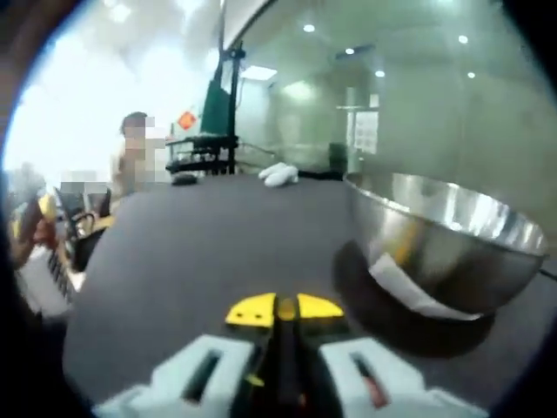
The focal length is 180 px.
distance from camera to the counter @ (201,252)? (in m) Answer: 0.181 m
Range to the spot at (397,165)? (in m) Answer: 0.490 m
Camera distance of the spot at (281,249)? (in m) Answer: 0.201 m
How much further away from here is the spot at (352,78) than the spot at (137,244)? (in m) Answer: 0.347 m
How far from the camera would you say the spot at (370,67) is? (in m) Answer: 0.446 m
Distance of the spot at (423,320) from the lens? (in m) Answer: 0.093 m
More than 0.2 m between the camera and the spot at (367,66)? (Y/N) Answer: Y
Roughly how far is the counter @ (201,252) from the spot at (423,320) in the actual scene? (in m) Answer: 0.222 m
